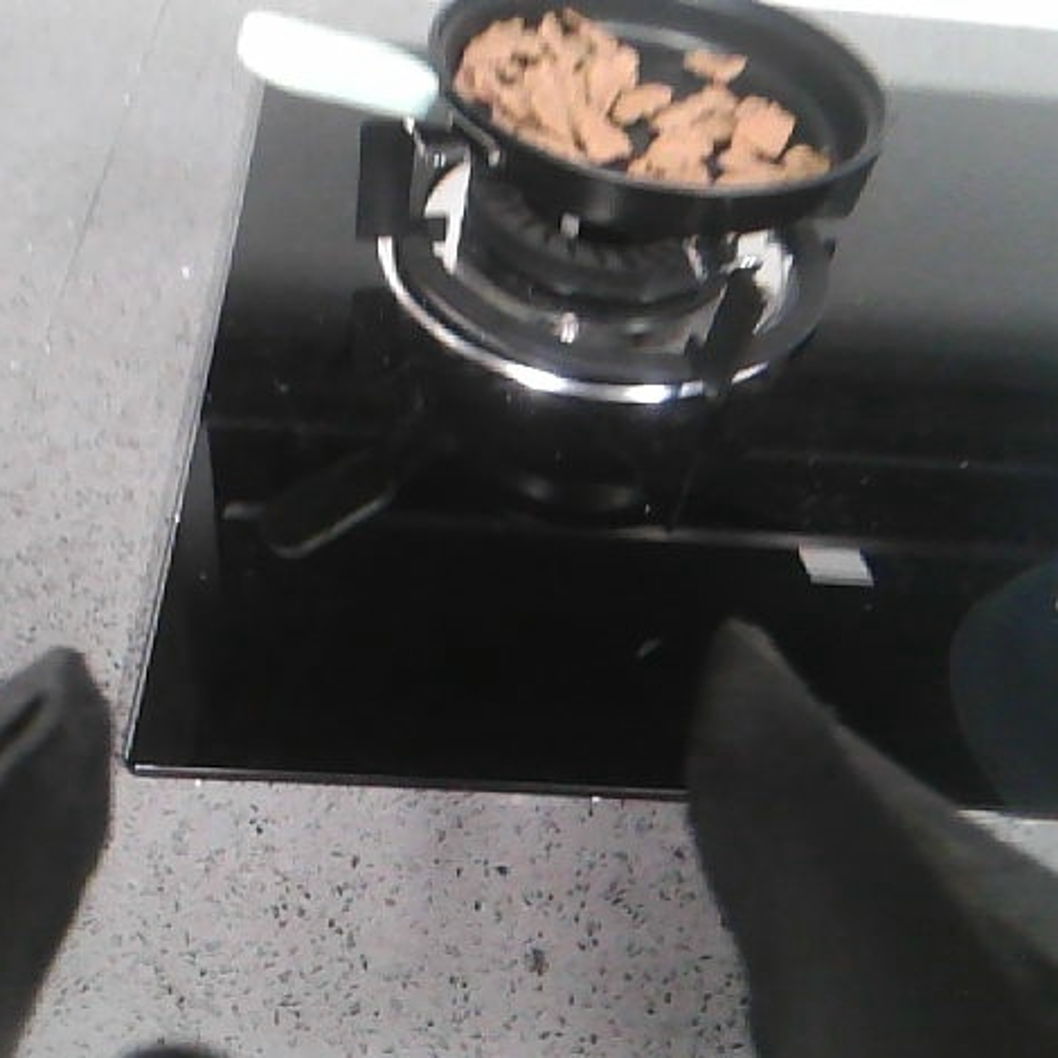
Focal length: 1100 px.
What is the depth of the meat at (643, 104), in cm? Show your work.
Real size ≈ 13.7 cm
Endpoints: (462, 56), (825, 154)
Apparent size = sqrt((825 - 462)^2 + (154 - 56)^2) = 376 px
Distance = focal length * real size / apparent size = 1100 * 13.7 / 376 = 40.1 cm
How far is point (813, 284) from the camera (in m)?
0.442
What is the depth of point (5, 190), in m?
0.459
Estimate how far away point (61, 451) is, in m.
0.367
